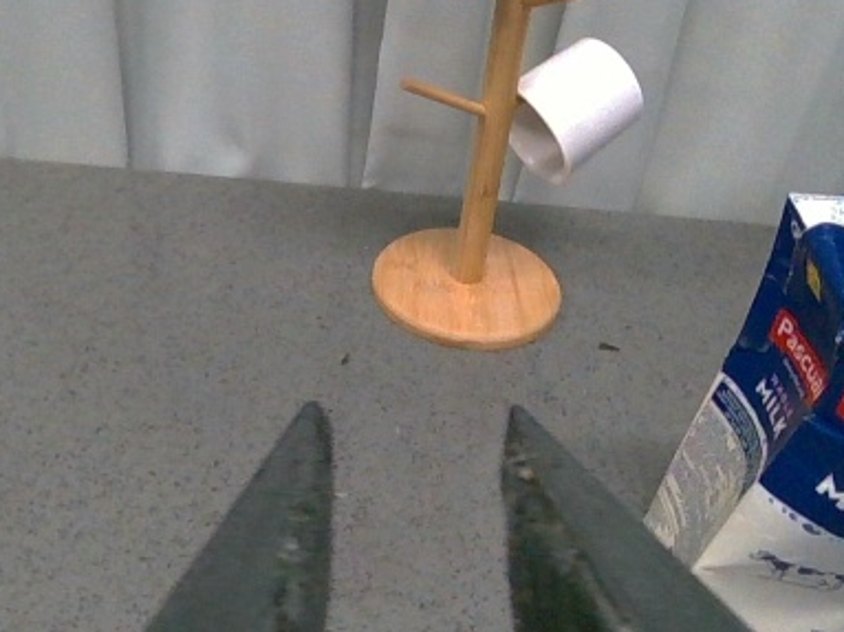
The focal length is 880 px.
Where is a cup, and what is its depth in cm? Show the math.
Position in the image: (580, 97)
Opposite edges: (516, 151), (624, 60)
Span in pixels = √((624 − 516)² + (151 − 60)²) = 141 px
Physical span ≈ 9.1 cm
Depth = focal length × physical span / span in pixels = 880 × 9.1 / 141 = 56.8 cm
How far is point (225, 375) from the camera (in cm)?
53.0
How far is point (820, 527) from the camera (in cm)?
31.7
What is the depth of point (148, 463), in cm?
46.7
